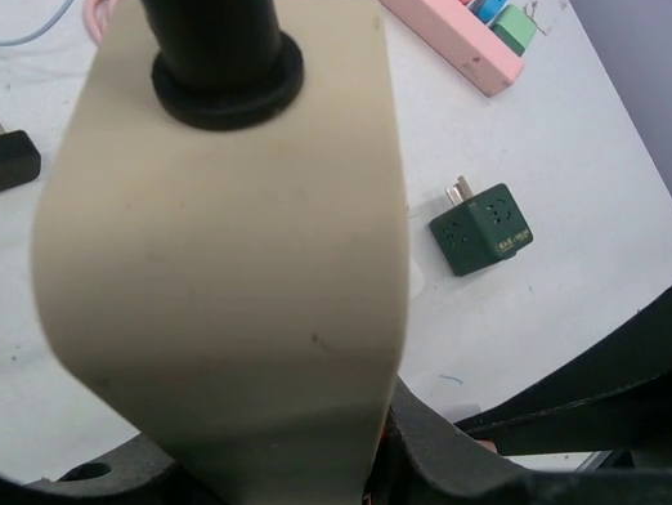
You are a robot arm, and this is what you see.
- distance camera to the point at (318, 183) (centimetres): 5
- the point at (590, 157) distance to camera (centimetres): 59
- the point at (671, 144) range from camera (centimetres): 67
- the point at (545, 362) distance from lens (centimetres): 47
